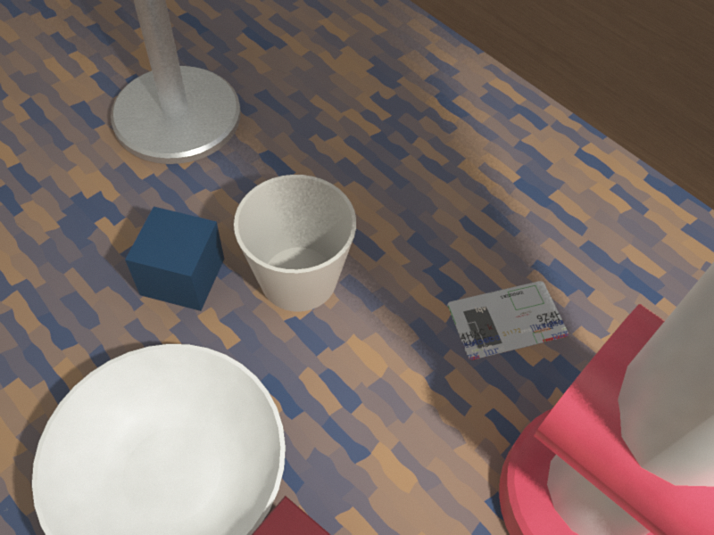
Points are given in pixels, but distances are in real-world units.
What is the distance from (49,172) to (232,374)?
0.933ft

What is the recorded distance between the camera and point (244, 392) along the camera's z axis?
516mm

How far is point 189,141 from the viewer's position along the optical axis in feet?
2.176

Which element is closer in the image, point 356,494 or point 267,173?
point 356,494

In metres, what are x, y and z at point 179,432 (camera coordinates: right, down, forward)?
(-0.128, 0.120, 0.525)

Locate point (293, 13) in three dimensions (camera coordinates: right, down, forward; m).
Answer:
(-0.069, -0.274, 0.786)

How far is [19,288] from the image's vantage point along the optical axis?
1.934 ft

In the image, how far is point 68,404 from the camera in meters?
0.494

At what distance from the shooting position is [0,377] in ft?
1.796

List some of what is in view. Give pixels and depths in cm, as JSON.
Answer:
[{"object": "bowl", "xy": [161, 448], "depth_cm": 51.8}, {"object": "card", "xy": [507, 320], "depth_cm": 58.9}, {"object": "cup", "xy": [295, 238], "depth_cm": 60.9}, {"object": "cube", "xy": [176, 258], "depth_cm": 54.8}]

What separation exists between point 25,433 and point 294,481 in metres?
0.198

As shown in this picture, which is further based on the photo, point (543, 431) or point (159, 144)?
point (159, 144)

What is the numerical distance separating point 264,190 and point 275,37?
0.275 m

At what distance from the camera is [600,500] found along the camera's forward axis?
41.6cm

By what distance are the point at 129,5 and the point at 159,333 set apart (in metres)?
0.405

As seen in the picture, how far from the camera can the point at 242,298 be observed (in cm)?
59.2

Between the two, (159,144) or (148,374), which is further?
(159,144)

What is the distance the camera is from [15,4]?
0.777 m
